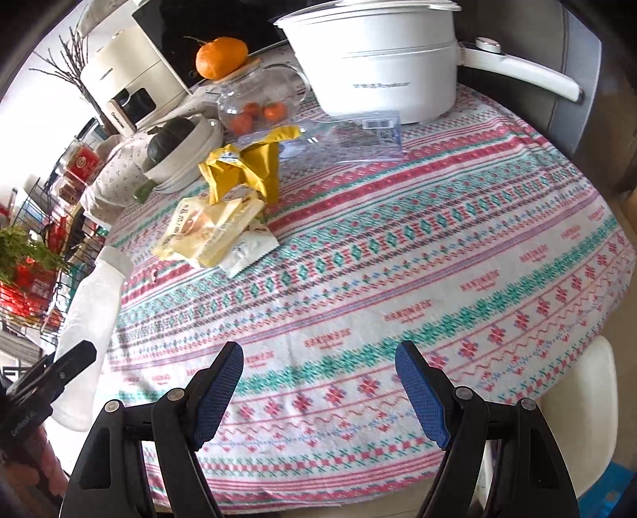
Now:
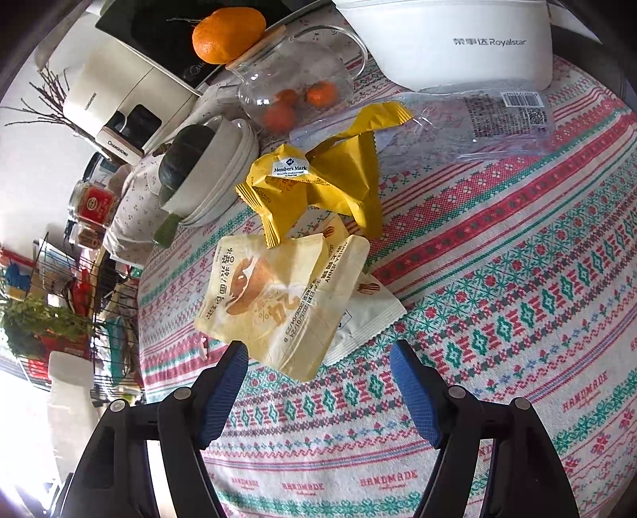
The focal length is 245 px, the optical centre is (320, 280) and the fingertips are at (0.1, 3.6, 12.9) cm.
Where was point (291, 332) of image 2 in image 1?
[209, 242]
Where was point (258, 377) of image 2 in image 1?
[186, 290]
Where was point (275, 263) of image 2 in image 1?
[212, 213]
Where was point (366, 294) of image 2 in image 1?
[257, 233]
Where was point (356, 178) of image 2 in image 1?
[263, 167]
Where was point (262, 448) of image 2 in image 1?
[178, 344]
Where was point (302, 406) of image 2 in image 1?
[210, 306]
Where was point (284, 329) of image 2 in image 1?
[206, 241]
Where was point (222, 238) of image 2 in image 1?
[183, 199]
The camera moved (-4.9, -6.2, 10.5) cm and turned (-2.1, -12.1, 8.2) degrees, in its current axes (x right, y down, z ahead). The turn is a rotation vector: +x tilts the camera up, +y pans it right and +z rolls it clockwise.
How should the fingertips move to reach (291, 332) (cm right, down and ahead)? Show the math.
Same point in image 1: (209, 242)
Lens distortion: small
Without the rotation = (209, 242) rotated by (2.1, 12.1, -8.2) degrees = (262, 247)
Parallax in y = 247 − 332 = -85 px
Pixels from centre = 247 − 280 = -33 px
Depth = (focal length × move down − pixels from centre × move ahead) ÷ parallax = (245 × (-6.2) − (-33) × 10.5) ÷ (-85) = (-1519 − (-346.5)) ÷ (-85) = -1172.5 ÷ (-85) = 13.8 cm
Right of the camera = (x − centre x) × depth ÷ focal length = (291 − 320) × 13.8 ÷ 245 = -1.6 cm
Down from the camera = (y − centre y) × depth ÷ focal length = (332 − 280) × 13.8 ÷ 245 = 2.9 cm
Offset = (right, down, depth) − fingertips = (-1.6, 2.9, 13.8) − (0.1, 3.6, 12.9) = (-1.7, -0.7, 0.9) cm
Between the fingers? maybe
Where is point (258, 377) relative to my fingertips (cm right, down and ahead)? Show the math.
Same point in image 1: (186, 290)
Lens distortion: noticeable, but triangulation still works here
Without the rotation = (186, 290) rotated by (2.1, 12.1, -8.2) degrees = (249, 294)
Parallax in y = 294 − 377 = -83 px
Pixels from centre = 294 − 280 = 14 px
Depth = (focal length × move down − pixels from centre × move ahead) ÷ parallax = (245 × (-6.2) − 14 × 10.5) ÷ (-83) = (-1519 − 147) ÷ (-83) = -1666 ÷ (-83) = 20.1 cm
Right of the camera ≈ -5.5 cm
Down from the camera ≈ 8.6 cm
Offset = (right, down, depth) − fingertips = (-5.5, 8.6, 20.1) − (0.1, 3.6, 12.9) = (-5.6, 5.0, 7.2) cm
Between the fingers? no
